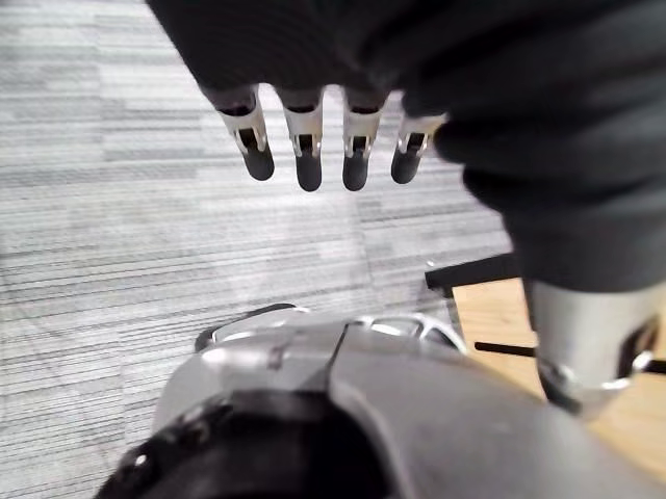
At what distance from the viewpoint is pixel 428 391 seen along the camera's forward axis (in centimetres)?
12.8

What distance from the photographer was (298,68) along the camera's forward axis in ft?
0.25

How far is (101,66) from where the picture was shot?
779mm

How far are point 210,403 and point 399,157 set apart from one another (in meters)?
0.16

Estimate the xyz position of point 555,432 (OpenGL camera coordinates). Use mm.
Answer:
(72, -59, -106)

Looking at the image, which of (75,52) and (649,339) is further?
(75,52)

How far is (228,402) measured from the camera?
160mm

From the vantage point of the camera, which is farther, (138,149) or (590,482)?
(138,149)

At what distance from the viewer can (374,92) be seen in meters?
0.10

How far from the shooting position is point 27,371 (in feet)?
1.90

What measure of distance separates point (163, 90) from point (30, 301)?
581 millimetres

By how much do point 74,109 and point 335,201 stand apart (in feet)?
2.15

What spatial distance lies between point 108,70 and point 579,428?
3.553 ft

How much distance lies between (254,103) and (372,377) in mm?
123

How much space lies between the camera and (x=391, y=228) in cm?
94.0

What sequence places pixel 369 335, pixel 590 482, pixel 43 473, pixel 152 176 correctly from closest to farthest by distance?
pixel 590 482
pixel 369 335
pixel 43 473
pixel 152 176

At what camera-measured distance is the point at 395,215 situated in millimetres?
960

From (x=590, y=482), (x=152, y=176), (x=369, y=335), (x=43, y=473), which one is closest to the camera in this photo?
(x=590, y=482)

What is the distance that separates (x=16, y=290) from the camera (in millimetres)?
600

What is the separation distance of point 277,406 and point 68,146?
86.5 cm

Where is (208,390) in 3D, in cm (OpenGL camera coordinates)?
(-7.1, -7.0, -16.8)

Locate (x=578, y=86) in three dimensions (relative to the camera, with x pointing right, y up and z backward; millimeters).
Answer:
(38, 28, -51)

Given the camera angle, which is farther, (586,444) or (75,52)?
(75,52)
